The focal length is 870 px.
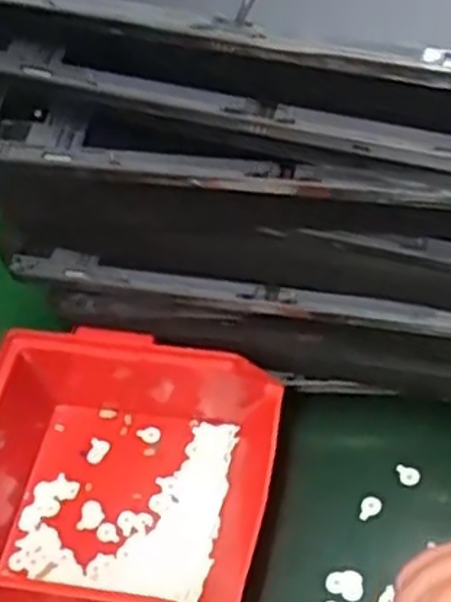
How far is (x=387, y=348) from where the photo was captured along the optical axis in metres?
0.392

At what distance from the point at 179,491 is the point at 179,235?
12.8cm

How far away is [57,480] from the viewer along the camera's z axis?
440 millimetres

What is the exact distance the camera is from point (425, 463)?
16.26 inches

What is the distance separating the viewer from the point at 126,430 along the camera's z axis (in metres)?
0.452

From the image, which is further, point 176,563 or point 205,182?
point 176,563

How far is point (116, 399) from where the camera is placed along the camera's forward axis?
46.0cm

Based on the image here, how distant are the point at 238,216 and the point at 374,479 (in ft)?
0.476

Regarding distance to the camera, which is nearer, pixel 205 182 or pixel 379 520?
pixel 205 182

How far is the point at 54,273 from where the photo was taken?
1.353 feet

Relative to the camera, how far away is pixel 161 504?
1.388 feet

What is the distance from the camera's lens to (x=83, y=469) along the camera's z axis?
442 millimetres

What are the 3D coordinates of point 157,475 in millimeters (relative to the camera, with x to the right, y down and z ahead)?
(-33, 87, 433)

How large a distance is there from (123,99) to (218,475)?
189 millimetres

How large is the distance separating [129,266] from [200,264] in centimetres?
3.5

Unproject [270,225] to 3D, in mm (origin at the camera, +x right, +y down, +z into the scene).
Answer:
(20, -32, 371)

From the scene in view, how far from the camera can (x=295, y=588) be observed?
0.389 metres

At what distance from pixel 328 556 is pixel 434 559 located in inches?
4.52

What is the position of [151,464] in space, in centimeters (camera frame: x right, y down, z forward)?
(-3.7, 8.3, 43.8)

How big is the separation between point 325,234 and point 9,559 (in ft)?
0.711
